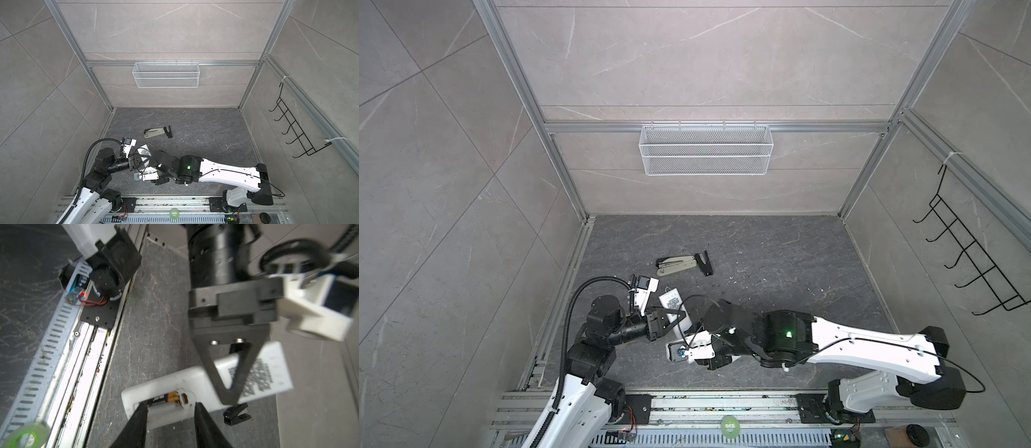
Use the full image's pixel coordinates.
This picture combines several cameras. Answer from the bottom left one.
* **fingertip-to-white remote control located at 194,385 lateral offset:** 1.0 inches to the right
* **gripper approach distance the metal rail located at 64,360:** 6.2 inches
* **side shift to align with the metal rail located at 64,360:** 8.8 inches to the left
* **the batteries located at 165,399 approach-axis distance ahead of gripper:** 1.2 inches
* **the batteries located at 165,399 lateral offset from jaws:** 0.2 inches to the left
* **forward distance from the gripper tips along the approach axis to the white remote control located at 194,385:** 1.4 inches
